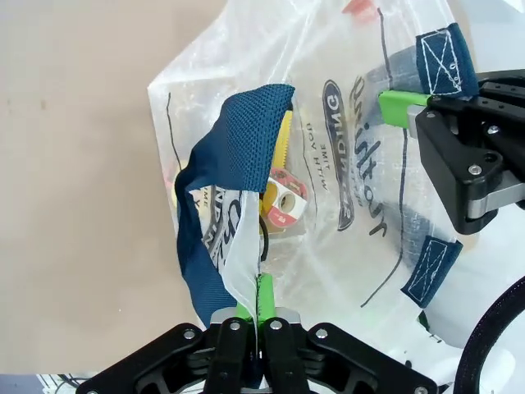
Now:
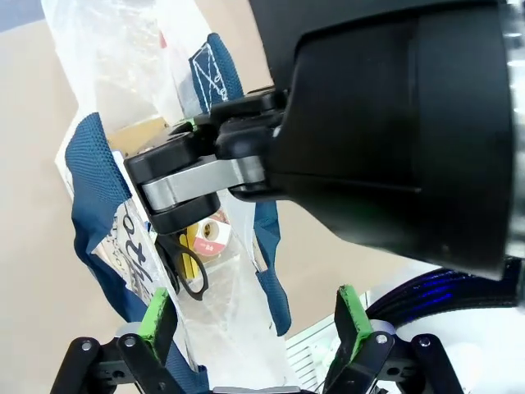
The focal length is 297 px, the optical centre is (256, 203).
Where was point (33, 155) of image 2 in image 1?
[115, 95]
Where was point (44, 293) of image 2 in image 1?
[108, 238]
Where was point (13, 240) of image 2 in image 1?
[83, 180]
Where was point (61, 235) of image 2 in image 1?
[136, 179]
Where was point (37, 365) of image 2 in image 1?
[85, 311]
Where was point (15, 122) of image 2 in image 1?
[99, 60]
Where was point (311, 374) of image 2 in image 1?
hidden
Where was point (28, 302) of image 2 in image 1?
[89, 245]
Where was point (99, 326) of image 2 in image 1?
[161, 277]
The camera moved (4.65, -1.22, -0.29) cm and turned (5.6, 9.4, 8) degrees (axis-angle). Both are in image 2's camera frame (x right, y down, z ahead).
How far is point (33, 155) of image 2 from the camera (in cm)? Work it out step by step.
Match in image 1: (115, 95)
Lens distortion: too large to triangulate
Depth ≈ 30.1 cm
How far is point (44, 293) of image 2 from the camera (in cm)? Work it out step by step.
Match in image 1: (108, 238)
Lens distortion: too large to triangulate
Depth ≈ 31.3 cm
